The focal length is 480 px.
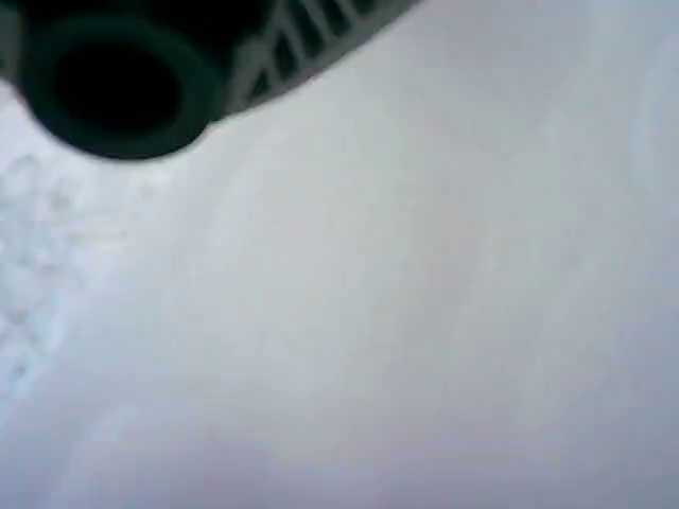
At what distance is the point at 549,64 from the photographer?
191 mm

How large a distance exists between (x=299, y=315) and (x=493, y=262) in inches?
3.63

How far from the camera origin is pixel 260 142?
19.9cm

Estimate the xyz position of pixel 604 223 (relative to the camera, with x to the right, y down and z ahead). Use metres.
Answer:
(0.112, -0.014, 0.211)

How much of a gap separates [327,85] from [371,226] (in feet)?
0.20

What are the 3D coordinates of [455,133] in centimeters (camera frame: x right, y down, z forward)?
(4.4, -5.1, 19.9)

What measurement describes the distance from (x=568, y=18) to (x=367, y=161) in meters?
0.10

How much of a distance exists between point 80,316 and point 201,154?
9.6 centimetres

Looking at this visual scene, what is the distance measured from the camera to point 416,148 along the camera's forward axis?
0.658 ft

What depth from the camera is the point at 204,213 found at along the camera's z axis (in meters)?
0.21

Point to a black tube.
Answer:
[117,91]

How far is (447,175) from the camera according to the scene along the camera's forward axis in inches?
8.04

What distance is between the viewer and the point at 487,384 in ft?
0.77

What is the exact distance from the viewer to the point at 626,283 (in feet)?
0.72

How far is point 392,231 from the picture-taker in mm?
212
